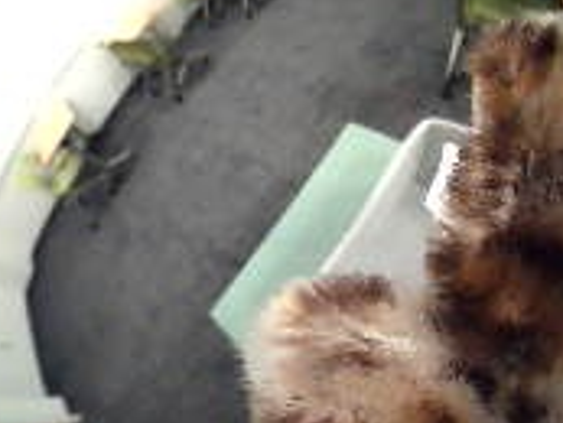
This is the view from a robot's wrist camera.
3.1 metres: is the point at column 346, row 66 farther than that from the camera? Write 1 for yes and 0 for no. 0
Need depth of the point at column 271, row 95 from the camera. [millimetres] I'd estimate 1739 millimetres.
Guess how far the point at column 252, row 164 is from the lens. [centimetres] Maybe 162.1 centimetres.
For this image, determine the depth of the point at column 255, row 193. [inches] Roughly 60.7 inches from the viewpoint.
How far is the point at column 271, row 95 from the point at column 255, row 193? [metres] About 0.761 metres apart.
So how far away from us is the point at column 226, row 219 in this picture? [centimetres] 156.8 centimetres from the camera.
